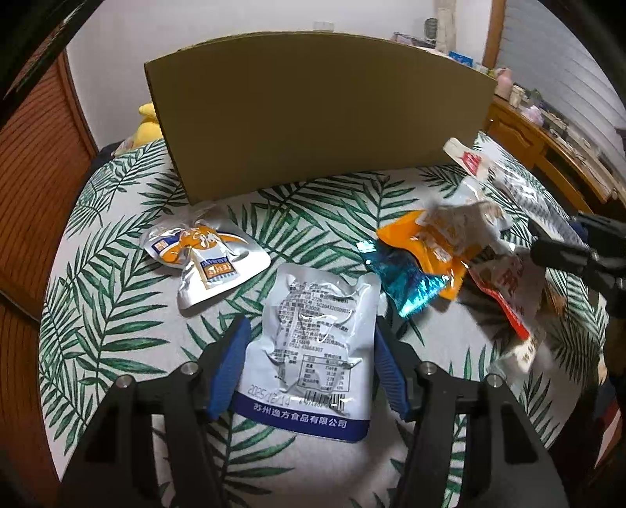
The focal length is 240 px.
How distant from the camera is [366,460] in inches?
3.33

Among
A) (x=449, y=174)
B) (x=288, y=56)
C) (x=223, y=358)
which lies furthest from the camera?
(x=449, y=174)

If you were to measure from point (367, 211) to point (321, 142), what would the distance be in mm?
64

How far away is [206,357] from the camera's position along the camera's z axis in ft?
0.272

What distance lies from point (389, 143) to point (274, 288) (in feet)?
0.521

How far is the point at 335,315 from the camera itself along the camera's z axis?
0.113m

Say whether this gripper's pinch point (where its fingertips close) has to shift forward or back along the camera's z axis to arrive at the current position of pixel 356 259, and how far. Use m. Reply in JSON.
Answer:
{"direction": "forward", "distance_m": 0.023}

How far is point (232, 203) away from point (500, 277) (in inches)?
8.34

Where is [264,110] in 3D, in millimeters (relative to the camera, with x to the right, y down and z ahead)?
(-30, -96, 132)

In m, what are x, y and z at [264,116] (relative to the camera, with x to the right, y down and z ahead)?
(-0.031, -0.094, 0.136)

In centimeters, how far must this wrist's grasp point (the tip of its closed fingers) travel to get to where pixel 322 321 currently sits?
2.0

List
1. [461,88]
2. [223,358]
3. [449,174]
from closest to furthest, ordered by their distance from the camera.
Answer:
[223,358], [461,88], [449,174]

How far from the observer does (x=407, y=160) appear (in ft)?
0.692

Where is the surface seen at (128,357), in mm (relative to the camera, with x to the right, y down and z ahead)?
(-111, 60, 106)

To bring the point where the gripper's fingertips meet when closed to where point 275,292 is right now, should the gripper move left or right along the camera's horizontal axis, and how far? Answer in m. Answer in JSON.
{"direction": "left", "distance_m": 0.019}

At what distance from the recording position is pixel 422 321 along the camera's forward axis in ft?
0.425

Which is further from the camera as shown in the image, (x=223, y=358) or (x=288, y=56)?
(x=288, y=56)

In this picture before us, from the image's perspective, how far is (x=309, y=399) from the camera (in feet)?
0.320

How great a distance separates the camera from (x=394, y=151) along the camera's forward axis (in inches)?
7.75

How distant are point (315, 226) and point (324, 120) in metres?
0.079

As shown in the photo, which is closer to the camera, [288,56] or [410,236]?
[288,56]

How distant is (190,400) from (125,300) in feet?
0.377

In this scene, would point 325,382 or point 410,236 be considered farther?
point 410,236

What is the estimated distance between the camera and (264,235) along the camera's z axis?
0.162 m

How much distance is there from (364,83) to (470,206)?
0.415 feet

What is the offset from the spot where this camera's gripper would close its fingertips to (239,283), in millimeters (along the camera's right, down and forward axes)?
(-42, -20, 8)

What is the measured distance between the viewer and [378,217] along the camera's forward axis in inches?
6.94
